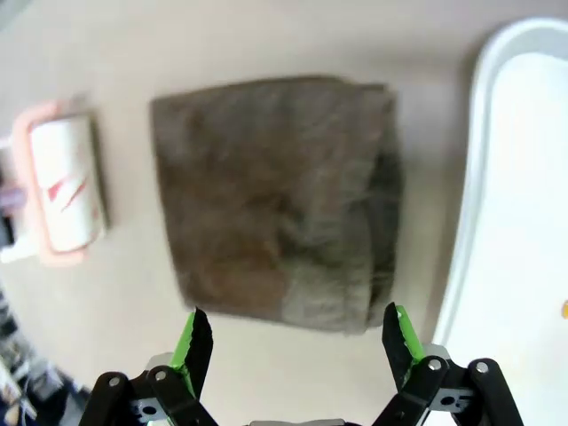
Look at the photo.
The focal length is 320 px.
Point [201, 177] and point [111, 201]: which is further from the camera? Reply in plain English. Point [111, 201] lies farther out.
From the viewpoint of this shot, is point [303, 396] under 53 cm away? yes
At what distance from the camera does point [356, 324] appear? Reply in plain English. Around 20.0 cm.
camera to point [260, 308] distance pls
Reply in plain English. Approximately 23.4 cm.
